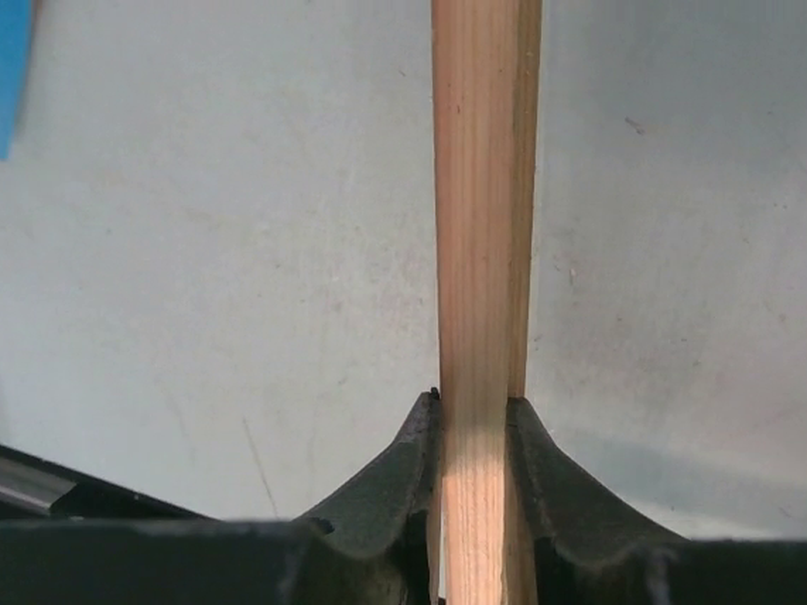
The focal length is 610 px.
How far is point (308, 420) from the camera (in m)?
0.285
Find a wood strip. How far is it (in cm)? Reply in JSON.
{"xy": [484, 64], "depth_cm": 10.7}
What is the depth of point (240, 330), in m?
0.271
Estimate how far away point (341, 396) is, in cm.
27.4
